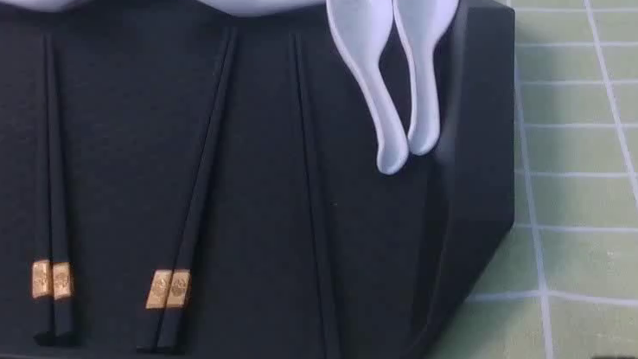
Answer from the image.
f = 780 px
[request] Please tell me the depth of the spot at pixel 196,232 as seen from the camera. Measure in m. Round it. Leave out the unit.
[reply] 0.35
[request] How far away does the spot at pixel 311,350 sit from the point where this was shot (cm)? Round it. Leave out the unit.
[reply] 30
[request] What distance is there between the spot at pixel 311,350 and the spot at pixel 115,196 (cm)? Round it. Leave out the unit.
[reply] 14
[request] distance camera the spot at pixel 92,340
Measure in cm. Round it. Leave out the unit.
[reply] 32
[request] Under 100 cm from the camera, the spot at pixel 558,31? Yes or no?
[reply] Yes
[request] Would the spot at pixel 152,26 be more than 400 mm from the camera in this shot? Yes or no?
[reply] Yes
